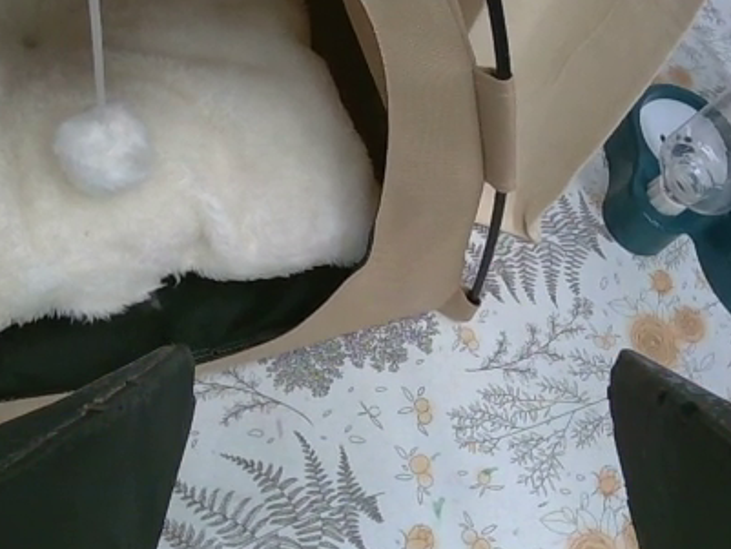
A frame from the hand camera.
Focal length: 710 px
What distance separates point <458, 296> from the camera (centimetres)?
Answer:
44.5 cm from the camera.
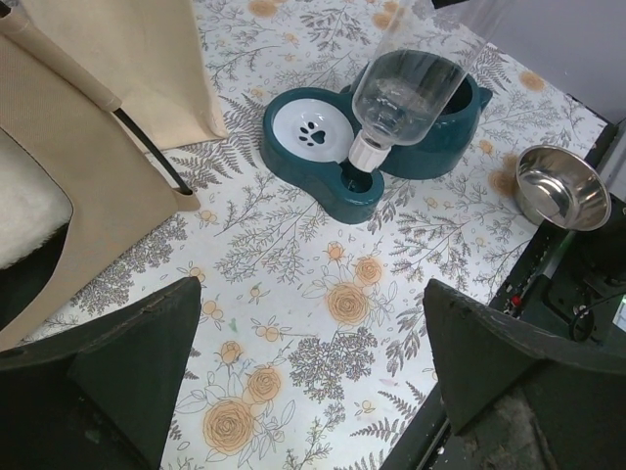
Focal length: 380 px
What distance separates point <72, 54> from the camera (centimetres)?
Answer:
28.9 cm from the camera.
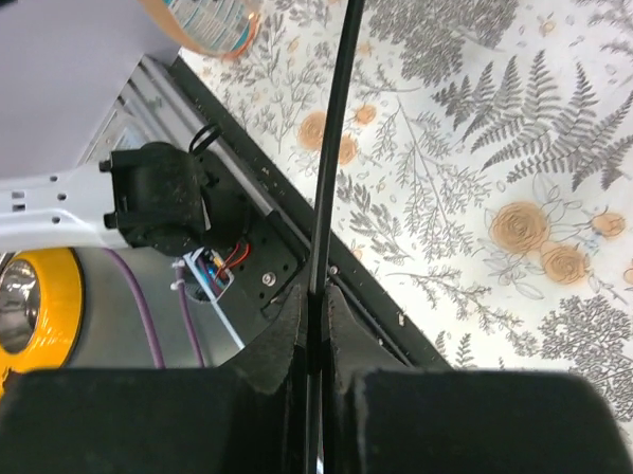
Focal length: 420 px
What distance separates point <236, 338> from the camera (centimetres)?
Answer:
44.2 cm from the camera.
